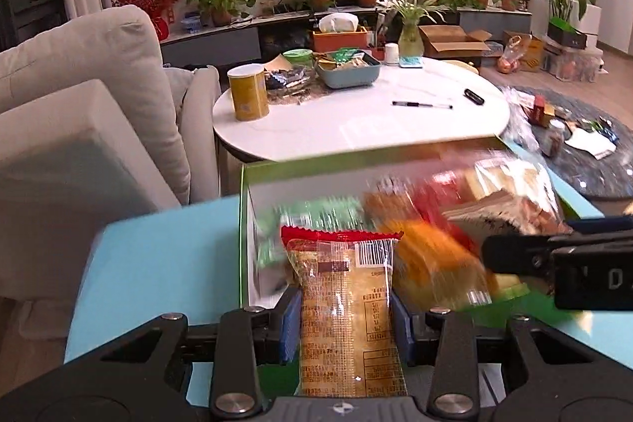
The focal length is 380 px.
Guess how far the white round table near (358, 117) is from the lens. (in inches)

roughly 31.4 in

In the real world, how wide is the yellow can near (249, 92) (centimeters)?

roughly 8.0 cm

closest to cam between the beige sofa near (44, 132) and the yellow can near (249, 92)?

the beige sofa

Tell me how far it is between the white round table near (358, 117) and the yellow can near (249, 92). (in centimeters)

roughly 24.8 cm

